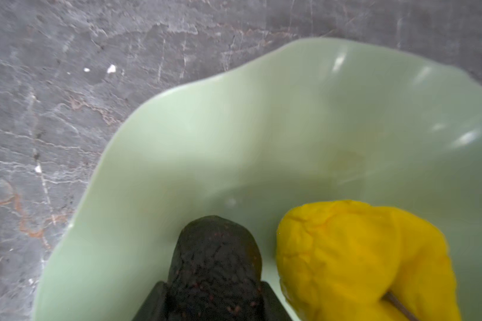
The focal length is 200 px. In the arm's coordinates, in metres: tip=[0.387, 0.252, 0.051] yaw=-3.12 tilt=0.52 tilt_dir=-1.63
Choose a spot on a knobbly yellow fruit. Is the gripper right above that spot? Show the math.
Knobbly yellow fruit: at (354, 250)
Where the gripper would land: (218, 290)
Error right in the image ≈ 0.054 m
Error up in the image ≈ 0.023 m
Image right, in the arm's axes = (cos(yaw), sin(yaw)) = (cos(-3.12), sin(-3.12)) = (-1.000, -0.022)
Image up, in the arm's axes = (-sin(yaw), cos(yaw)) = (0.022, -1.000)
Move = error right · image right + error up · image up = 0.054 · (-1.000, -0.022) + 0.023 · (0.022, -1.000) = (-0.053, -0.024) m
Goal = tip + move = (0.387, 0.252) + (-0.053, -0.024) = (0.334, 0.228) m
Length of the move = √((-0.053)² + (-0.024)²) = 0.058 m
Lined up (within 0.02 m)? 0.058 ≥ 0.02, so no
